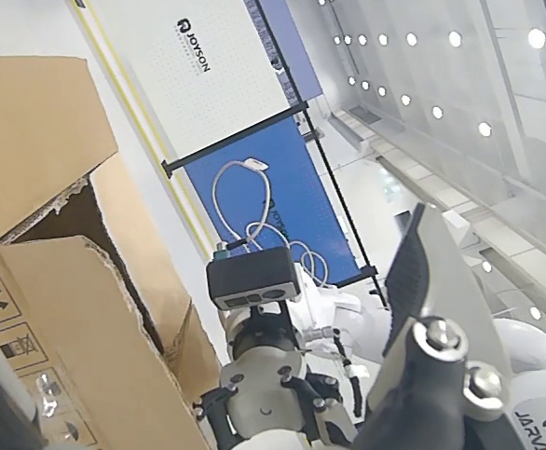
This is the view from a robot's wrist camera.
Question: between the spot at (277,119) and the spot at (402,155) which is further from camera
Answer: spot at (402,155)

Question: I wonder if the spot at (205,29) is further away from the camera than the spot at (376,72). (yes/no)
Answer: No.

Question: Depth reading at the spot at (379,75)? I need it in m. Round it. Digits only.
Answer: 8.5

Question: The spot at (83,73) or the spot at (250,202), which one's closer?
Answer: spot at (83,73)

